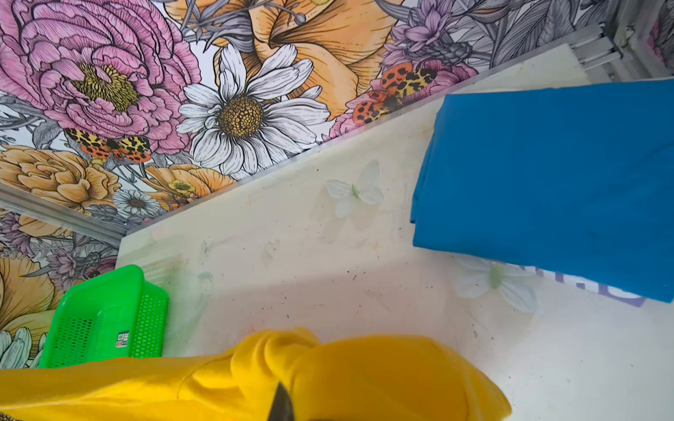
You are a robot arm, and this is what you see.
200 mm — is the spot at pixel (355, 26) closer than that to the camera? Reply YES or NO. NO.
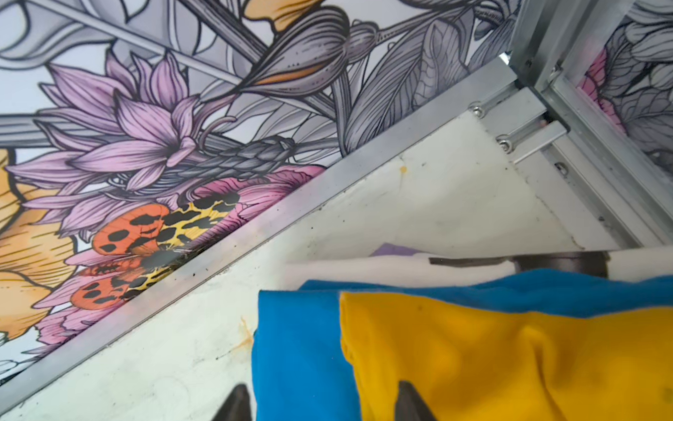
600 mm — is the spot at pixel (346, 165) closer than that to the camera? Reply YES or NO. YES.
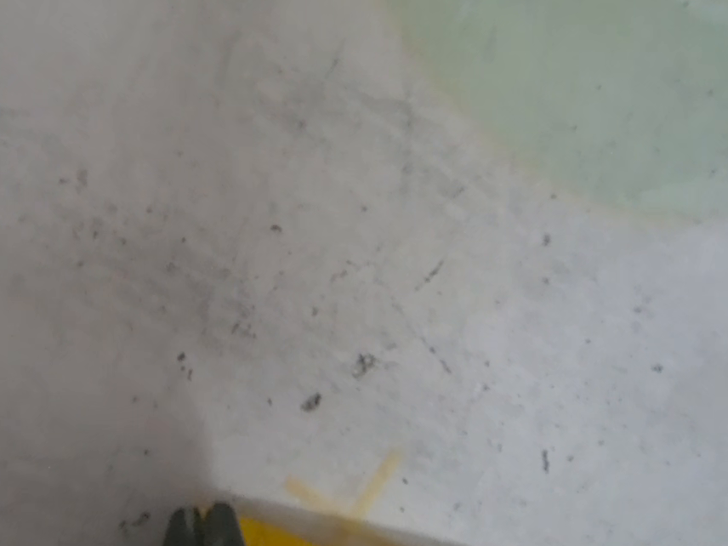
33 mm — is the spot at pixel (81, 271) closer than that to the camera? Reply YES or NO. NO.
